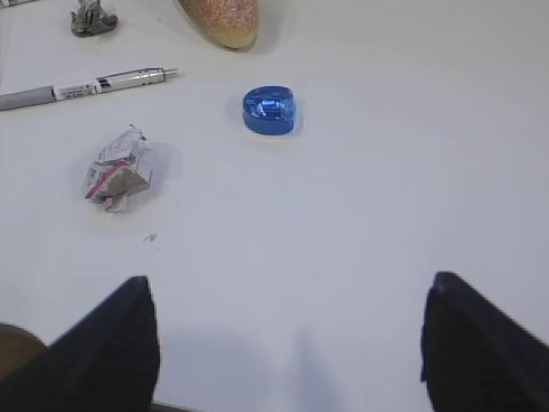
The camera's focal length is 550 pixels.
The true width of the small paper at (120, 172) is 49mm.
The blue pencil sharpener measures 39mm across.
The distance from the small paper at (120, 172) to the blue pencil sharpener at (270, 105) is 118mm.
The small paper at (120, 172) has a depth from the camera of 356mm.
The z-distance from the camera to the blue pencil sharpener is 405mm.
